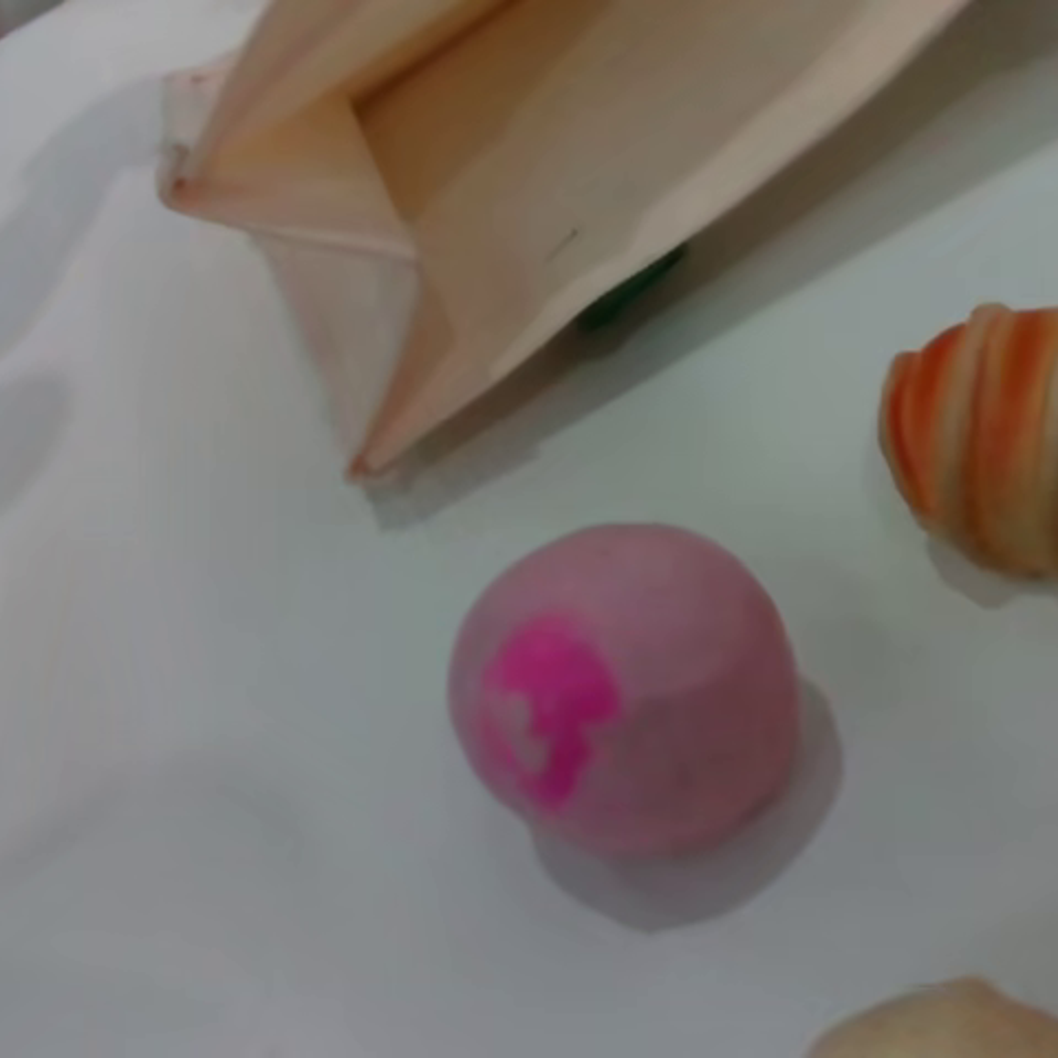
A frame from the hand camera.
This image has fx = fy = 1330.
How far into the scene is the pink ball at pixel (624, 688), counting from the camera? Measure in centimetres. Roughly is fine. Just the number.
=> 22
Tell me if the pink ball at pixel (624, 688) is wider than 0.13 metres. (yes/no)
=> no
